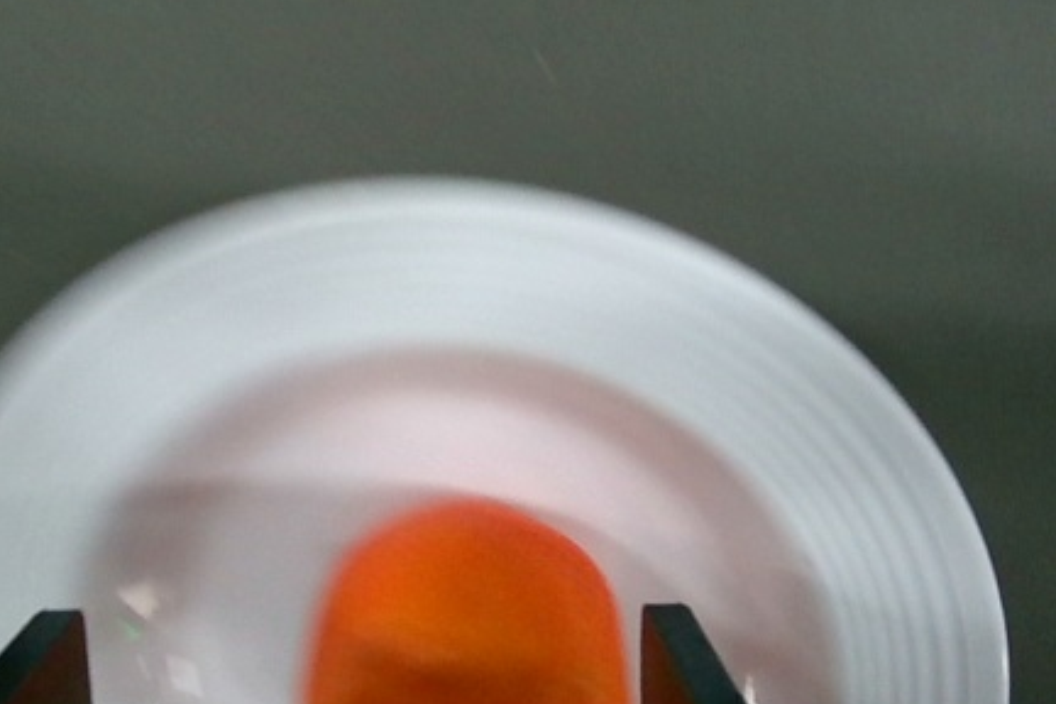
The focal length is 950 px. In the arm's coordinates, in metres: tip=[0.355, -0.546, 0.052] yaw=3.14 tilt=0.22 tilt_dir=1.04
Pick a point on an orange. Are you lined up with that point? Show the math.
Orange: at (470, 690)
Where the gripper would land: (381, 619)
Offset right in the picture ≈ 0.017 m
Offset up in the picture ≈ -0.008 m
Picture right, in the arm's axes = (cos(yaw), sin(yaw)) = (cos(3.14), sin(3.14)) = (-1.000, 0.002)
Picture up, in the arm's axes = (-sin(yaw), cos(yaw)) = (-0.002, -1.000)
Move = offset right × picture right + offset up × picture up = 0.017 × (-1.000, 0.002) + (-0.008) × (-0.002, -1.000) = (-0.017, 0.008) m
Goal = tip + move = (0.355, -0.546) + (-0.017, 0.008) = (0.338, -0.538) m
Distance to move = √((-0.017)² + 0.008²) = 0.019 m
Lined up (within 0.02 m)? 0.019 < 0.02, so yes
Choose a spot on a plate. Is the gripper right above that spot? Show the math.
Plate: at (815, 446)
Where the gripper would land: (381, 619)
Offset right in the picture ≈ 0.082 m
Offset up in the picture ≈ 0.028 m
Picture right, in the arm's axes = (cos(yaw), sin(yaw)) = (cos(3.14), sin(3.14)) = (-1.000, 0.002)
Picture up, in the arm's axes = (-sin(yaw), cos(yaw)) = (-0.002, -1.000)
Move = offset right × picture right + offset up × picture up = 0.082 × (-1.000, 0.002) + 0.028 × (-0.002, -1.000) = (-0.082, -0.028) m
Goal = tip + move = (0.355, -0.546) + (-0.082, -0.028) = (0.273, -0.574) m
Distance to move = √((-0.082)² + (-0.028)²) = 0.087 m
Lined up (within 0.02 m)? 0.087 ≥ 0.02, so no
